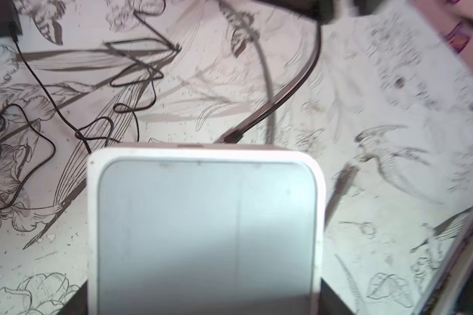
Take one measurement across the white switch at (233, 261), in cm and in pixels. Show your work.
Actual span ≈ 6.4 cm
Edge pixels: (88, 261), (321, 261)
Apparent span = 321 - 88 = 233 px
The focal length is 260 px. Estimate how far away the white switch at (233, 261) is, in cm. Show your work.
Depth = focal length * actual span / apparent span = 260 * 6.4 / 233 = 7.1 cm
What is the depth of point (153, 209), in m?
0.072
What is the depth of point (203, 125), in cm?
32.2
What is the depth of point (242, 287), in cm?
7.3
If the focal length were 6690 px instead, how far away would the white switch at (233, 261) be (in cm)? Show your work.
Depth = focal length * actual span / apparent span = 6690 * 6.4 / 233 = 183.8 cm
